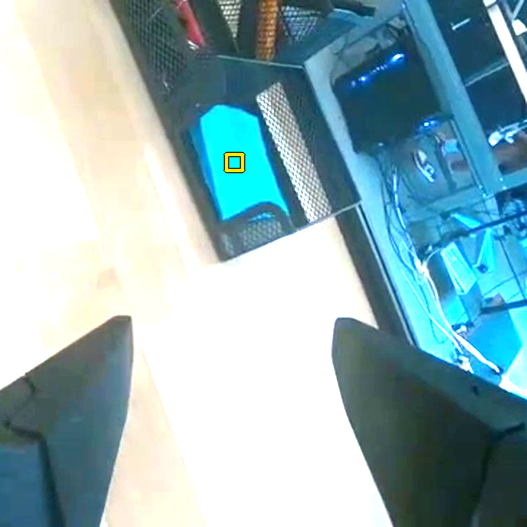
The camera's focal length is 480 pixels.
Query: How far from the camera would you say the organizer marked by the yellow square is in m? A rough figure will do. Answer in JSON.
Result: {"value_m": 0.31}
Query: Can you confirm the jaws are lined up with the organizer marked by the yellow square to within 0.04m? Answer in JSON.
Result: {"value": true}
